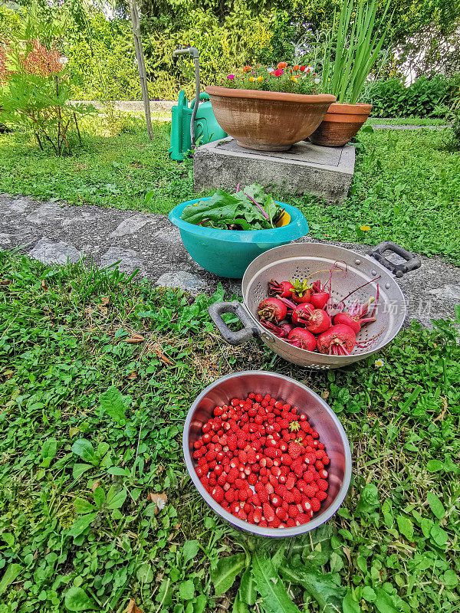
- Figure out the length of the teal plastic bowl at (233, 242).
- about 247 mm
